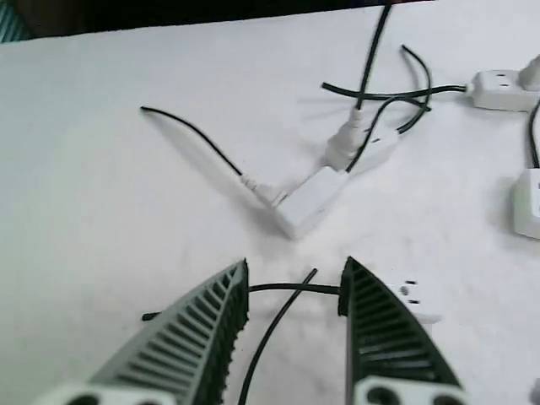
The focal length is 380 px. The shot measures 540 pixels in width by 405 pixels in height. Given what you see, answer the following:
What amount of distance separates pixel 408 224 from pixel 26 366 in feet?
0.854

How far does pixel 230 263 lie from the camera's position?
0.258 m

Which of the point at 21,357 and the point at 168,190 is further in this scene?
the point at 168,190

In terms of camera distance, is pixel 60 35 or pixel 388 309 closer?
pixel 388 309

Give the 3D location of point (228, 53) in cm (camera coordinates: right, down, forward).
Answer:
(-4.2, -14.5, 37.2)

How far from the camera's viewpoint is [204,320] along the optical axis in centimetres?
10.0

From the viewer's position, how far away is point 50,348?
0.233 metres

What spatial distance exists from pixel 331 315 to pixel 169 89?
24.4 centimetres

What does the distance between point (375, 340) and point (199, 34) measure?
37.3cm

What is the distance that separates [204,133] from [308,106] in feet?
0.305

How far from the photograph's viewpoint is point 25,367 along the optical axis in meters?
0.227

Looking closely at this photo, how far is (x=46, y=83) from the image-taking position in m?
0.359

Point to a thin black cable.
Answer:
[295,288]

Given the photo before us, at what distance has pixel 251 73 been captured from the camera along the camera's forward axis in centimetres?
35.6

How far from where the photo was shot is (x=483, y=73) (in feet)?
1.032

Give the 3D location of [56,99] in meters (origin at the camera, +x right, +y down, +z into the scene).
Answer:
(-0.195, -0.093, 0.347)

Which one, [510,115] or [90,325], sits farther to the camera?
[510,115]

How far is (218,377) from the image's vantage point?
0.298 feet
